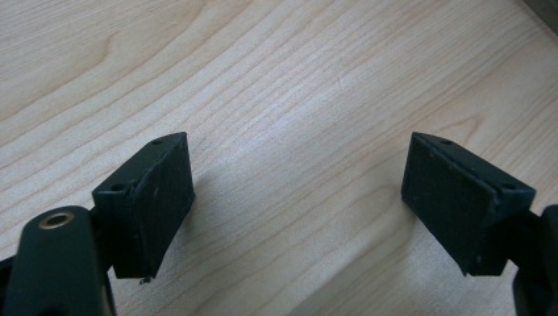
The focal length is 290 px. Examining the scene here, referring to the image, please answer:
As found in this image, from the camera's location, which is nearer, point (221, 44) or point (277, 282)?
point (277, 282)

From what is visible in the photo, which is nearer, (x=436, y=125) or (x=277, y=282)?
(x=277, y=282)

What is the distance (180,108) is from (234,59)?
33mm

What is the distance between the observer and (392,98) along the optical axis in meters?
0.121

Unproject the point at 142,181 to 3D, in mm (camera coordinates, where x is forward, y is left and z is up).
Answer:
(64, 31, -5)

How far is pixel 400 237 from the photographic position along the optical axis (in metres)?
0.097

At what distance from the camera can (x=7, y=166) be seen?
10.6 centimetres

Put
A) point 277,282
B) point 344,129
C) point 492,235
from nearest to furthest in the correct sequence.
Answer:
1. point 492,235
2. point 277,282
3. point 344,129

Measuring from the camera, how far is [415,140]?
0.282 feet

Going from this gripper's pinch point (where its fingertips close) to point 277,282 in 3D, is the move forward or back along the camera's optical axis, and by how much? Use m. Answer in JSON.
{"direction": "back", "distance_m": 0.021}

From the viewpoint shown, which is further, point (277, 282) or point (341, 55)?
point (341, 55)

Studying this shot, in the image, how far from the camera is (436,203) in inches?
3.09

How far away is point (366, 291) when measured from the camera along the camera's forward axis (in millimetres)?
90

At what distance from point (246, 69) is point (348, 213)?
0.075 m

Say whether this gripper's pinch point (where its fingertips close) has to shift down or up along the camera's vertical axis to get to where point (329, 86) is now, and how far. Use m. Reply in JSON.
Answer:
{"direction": "up", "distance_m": 0.033}

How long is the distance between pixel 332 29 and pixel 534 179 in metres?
0.103

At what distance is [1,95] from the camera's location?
0.119 m

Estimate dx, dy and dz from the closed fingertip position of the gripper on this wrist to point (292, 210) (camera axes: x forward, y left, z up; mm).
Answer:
(-11, 5, -16)

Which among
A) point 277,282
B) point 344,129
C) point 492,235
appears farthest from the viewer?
point 344,129

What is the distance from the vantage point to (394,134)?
0.113 m

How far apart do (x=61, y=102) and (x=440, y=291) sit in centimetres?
15.9

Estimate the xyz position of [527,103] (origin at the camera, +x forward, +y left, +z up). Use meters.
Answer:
(0.120, -0.105, 0.023)

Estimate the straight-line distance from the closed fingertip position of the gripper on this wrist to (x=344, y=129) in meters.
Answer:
0.021

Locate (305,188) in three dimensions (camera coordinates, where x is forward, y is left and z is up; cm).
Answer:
(10.4, -1.0, -1.1)

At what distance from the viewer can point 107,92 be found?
0.394 feet

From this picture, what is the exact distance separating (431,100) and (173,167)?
10.6 cm

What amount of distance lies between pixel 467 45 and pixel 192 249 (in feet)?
0.489
